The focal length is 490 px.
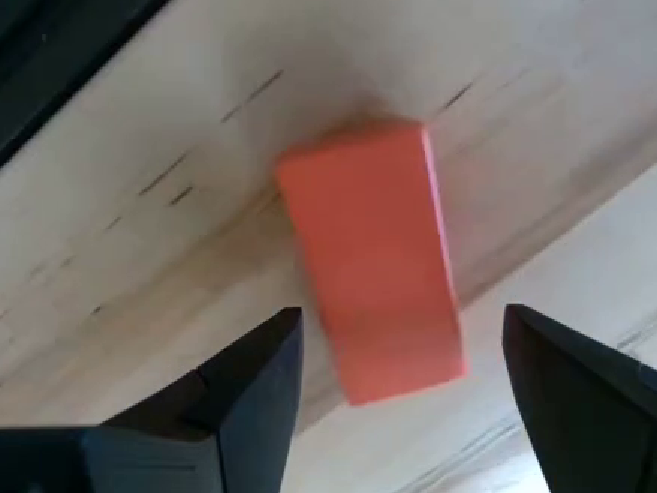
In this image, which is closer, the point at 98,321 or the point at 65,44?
the point at 65,44

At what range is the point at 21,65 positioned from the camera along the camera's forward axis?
3.75 inches

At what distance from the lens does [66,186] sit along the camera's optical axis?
105mm

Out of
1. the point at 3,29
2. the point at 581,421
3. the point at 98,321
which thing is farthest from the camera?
the point at 98,321

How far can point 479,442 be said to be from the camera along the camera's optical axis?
5.52 inches

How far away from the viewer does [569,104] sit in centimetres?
10.4

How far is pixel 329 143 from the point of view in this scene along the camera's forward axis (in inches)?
3.74

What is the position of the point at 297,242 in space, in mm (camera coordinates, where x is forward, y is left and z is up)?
(113, 7, 1)

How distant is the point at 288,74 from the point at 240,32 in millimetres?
12

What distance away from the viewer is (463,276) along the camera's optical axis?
0.390 feet

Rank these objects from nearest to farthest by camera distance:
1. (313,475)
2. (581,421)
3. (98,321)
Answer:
(581,421), (98,321), (313,475)

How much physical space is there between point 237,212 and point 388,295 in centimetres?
3.8

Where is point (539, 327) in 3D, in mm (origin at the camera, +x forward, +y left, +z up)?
(90, -40, -15)

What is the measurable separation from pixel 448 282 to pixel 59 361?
0.095 meters

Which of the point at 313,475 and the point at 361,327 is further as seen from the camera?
the point at 313,475

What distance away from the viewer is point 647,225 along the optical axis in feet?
0.382

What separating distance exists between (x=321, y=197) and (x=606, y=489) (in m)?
0.066

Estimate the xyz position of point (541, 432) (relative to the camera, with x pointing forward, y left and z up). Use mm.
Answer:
(86, -39, -34)

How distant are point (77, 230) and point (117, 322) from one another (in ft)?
0.079

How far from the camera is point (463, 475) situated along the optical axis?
5.70 inches

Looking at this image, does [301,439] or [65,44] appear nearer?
[65,44]

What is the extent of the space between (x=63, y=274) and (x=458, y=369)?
0.092 metres

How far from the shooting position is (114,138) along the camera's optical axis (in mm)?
102
